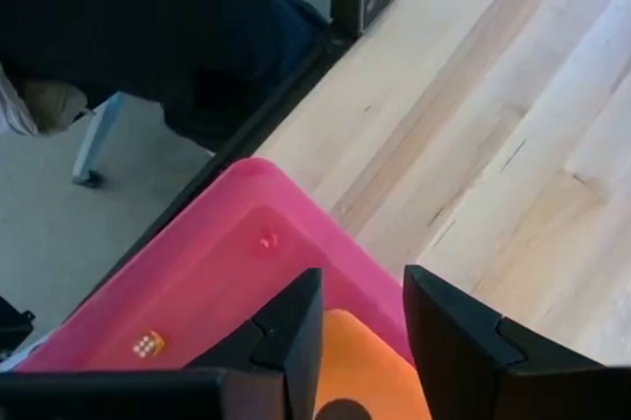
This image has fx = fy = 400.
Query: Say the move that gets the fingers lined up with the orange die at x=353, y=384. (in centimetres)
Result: Left: 0.4 cm, down: 3.2 cm
